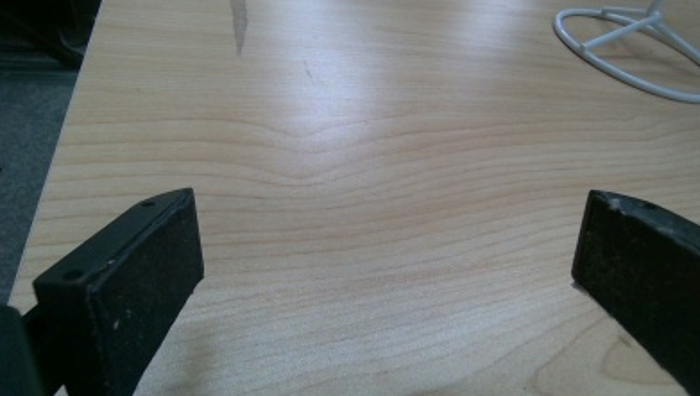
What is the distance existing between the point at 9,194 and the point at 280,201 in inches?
40.45

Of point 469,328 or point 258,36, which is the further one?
point 258,36

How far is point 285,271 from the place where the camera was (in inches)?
5.58

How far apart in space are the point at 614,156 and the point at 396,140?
0.13 m

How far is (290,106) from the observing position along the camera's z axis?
7.84 inches

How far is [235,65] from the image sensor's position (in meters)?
0.21

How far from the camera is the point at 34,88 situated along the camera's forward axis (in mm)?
1094

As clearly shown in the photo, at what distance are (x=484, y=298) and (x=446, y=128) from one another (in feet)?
0.32

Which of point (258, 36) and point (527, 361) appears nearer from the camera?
point (527, 361)

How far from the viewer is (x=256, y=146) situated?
0.18m

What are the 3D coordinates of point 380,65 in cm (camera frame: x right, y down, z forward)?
(1.8, -8.1, 23.7)

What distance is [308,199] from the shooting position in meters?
0.16

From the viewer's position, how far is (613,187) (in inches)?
8.22

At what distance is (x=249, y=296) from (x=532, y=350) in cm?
10.3

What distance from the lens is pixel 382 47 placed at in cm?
25.0

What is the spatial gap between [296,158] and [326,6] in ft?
0.50

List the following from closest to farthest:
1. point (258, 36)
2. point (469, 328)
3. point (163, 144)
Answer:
point (469, 328), point (163, 144), point (258, 36)

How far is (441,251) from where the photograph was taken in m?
0.16

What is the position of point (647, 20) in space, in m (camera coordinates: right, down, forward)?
(0.246, -0.147, 0.321)

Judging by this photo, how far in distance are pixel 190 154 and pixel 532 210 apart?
0.521ft

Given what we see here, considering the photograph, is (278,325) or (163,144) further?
(163,144)

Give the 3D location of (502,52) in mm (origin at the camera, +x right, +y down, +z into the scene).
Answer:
(109, -104, 278)

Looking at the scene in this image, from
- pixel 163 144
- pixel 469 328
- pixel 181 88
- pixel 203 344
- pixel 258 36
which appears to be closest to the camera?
pixel 203 344
